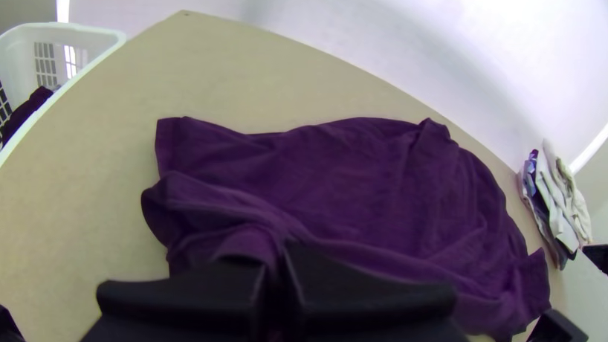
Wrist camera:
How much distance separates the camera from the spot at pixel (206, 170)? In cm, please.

18.6cm

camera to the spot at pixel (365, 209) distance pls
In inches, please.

8.9in

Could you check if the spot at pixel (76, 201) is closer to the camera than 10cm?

no

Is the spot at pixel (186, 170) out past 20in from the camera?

no

